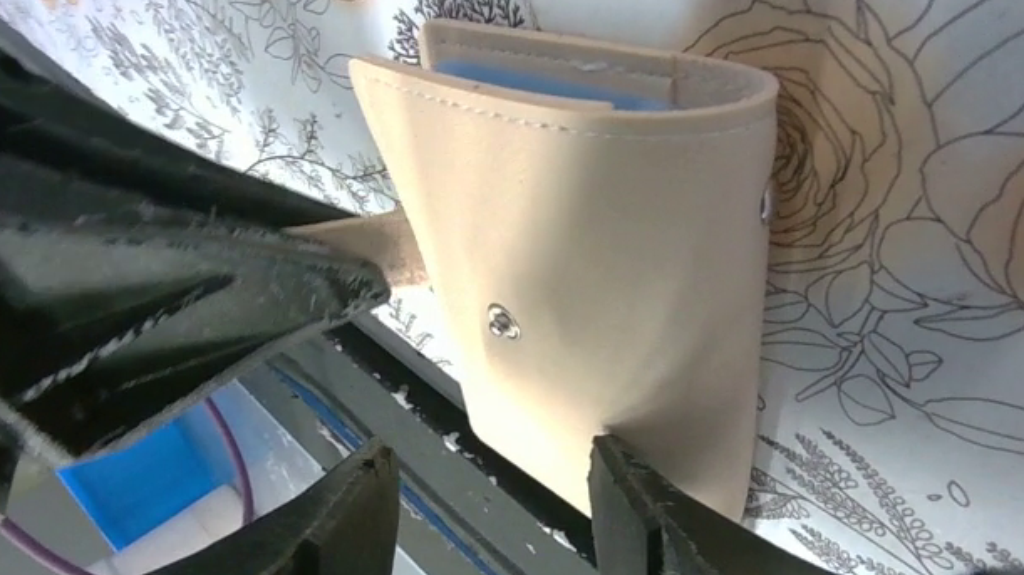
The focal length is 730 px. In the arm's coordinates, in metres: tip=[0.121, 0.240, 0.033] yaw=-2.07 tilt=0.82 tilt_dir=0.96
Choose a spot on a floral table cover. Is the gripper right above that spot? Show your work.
Floral table cover: pixel (981, 401)
Going straight down, the gripper lands at: (537, 416)
Offset right in the image ≈ 0.066 m
Offset up in the image ≈ 0.044 m
Image right, in the arm's axes = (cos(yaw), sin(yaw)) = (cos(-2.07), sin(-2.07)) = (-0.479, -0.878)
Image up, in the arm's axes = (-sin(yaw), cos(yaw)) = (0.878, -0.479)
Move = offset right × image right + offset up × image up = 0.066 × (-0.479, -0.878) + 0.044 × (0.878, -0.479) = (0.007, -0.079) m
Goal = tip + move = (0.121, 0.240) + (0.007, -0.079) = (0.128, 0.161) m
Length of the move = √(0.007² + (-0.079)²) = 0.079 m
Lined up (within 0.02 m)? 0.079 ≥ 0.02, so no
